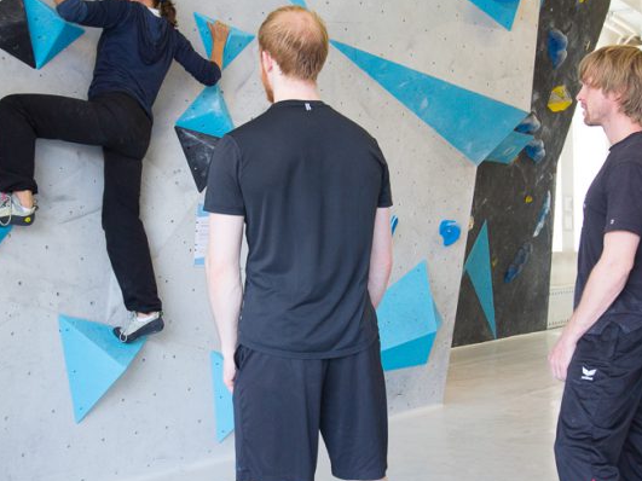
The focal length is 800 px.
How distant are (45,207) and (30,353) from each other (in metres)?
0.51

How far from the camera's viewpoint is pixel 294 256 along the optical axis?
166cm

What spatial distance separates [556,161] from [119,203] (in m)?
5.90

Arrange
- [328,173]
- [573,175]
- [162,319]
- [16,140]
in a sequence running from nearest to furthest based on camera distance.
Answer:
[328,173] < [16,140] < [162,319] < [573,175]

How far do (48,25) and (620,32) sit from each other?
9.14m

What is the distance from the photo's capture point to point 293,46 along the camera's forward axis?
1718mm

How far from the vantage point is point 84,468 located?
2917 mm

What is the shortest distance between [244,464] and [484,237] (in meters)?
5.46

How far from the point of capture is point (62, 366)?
9.31ft

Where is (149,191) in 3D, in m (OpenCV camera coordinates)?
(-0.65, -0.19, 3.07)

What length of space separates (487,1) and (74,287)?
8.69ft

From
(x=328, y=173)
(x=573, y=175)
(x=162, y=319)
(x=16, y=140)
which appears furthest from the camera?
(x=573, y=175)

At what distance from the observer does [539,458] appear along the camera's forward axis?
136 inches

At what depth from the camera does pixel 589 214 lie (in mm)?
1948

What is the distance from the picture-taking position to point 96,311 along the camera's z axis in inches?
116

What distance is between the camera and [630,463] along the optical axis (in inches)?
79.7

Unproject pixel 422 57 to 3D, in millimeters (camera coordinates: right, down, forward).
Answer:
(508, -916, 4040)

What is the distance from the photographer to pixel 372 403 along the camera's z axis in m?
1.75

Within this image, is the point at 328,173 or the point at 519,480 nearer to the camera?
the point at 328,173

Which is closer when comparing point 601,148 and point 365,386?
point 365,386

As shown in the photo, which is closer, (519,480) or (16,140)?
(16,140)

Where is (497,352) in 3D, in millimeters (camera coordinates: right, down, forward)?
(1461, 927, 6650)

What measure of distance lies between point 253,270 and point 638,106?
1.03 metres
